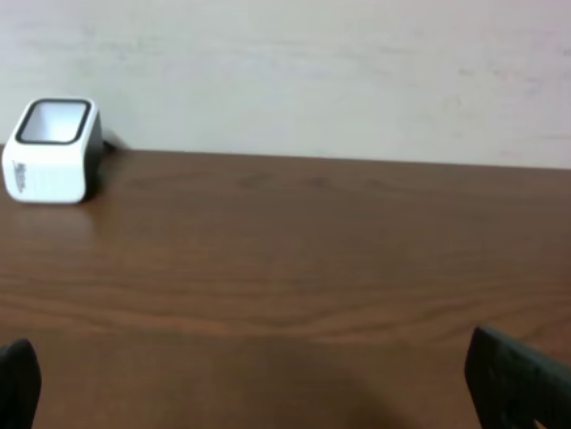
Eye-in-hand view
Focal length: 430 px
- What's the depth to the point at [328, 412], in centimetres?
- 27.2 cm from the camera.
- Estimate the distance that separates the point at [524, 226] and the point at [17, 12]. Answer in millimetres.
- Roughly 644 mm.
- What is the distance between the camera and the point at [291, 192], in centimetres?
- About 52.3 cm.
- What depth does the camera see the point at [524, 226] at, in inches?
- Looks like 19.8 in.
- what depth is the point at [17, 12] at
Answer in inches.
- Maybe 18.9 in.
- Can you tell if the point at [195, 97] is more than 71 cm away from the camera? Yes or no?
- no
